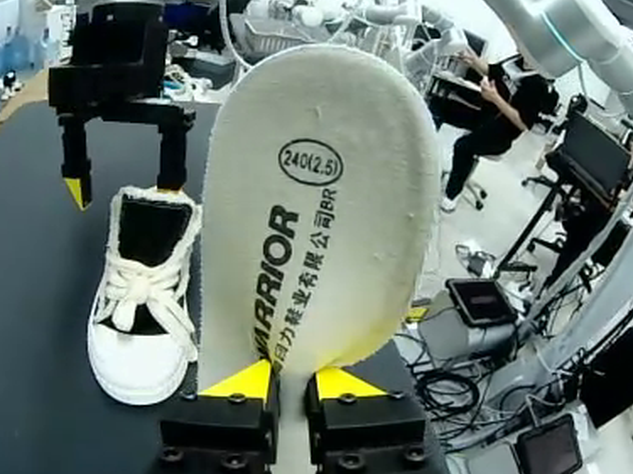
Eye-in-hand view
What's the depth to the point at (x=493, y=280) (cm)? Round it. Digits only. 122
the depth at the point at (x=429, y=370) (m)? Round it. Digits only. 1.11
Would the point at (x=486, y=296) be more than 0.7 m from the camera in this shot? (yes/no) yes
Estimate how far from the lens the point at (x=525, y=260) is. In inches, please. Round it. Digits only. 81
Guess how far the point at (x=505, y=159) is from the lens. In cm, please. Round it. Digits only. 353
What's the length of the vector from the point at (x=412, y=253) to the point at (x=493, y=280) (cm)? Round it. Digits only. 130
